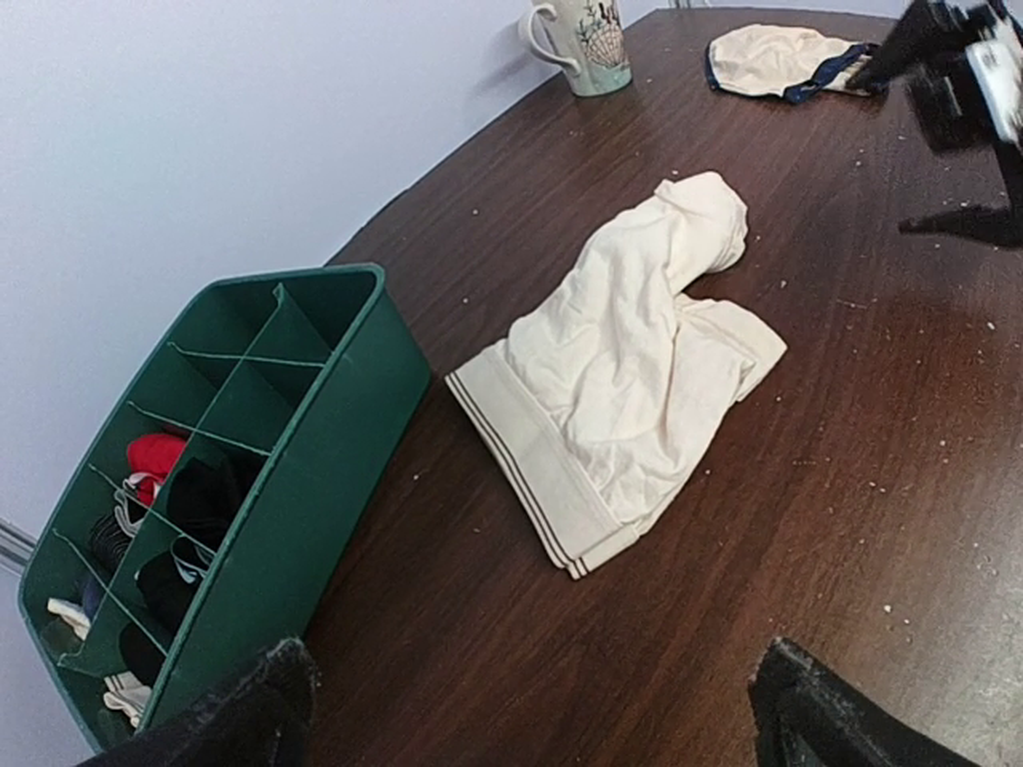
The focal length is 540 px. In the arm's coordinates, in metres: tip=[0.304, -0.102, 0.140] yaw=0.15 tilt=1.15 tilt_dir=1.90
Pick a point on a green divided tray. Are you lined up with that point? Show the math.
Green divided tray: pixel (296, 368)
Where the gripper would land if it went straight down: (647, 724)
Error right in the picture ≈ -0.177 m
Error up in the picture ≈ 0.189 m
Picture right, in the arm's axes = (cos(yaw), sin(yaw)) = (cos(0.15), sin(0.15)) = (0.989, 0.149)
Picture up, in the arm's axes = (-sin(yaw), cos(yaw)) = (-0.149, 0.989)
Move = error right × picture right + error up × picture up = -0.177 × (0.989, 0.149) + 0.189 × (-0.149, 0.989) = (-0.203, 0.161) m
Goal = tip + move = (0.304, -0.102) + (-0.203, 0.161) = (0.101, 0.059) m
Distance to move = √((-0.203)² + 0.161²) = 0.259 m
Lined up (within 0.02 m)? 0.259 ≥ 0.02, so no
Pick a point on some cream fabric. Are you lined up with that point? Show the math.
Cream fabric: pixel (605, 392)
Where the gripper would land if it went straight down: (647, 724)
Error right in the picture ≈ -0.003 m
Error up in the picture ≈ 0.154 m
Picture right, in the arm's axes = (cos(yaw), sin(yaw)) = (cos(0.15), sin(0.15)) = (0.989, 0.149)
Picture up, in the arm's axes = (-sin(yaw), cos(yaw)) = (-0.149, 0.989)
Move = error right × picture right + error up × picture up = -0.003 × (0.989, 0.149) + 0.154 × (-0.149, 0.989) = (-0.026, 0.152) m
Goal = tip + move = (0.304, -0.102) + (-0.026, 0.152) = (0.278, 0.050) m
Distance to move = √((-0.026)² + 0.152²) = 0.154 m
Lined up (within 0.02 m)? 0.154 ≥ 0.02, so no
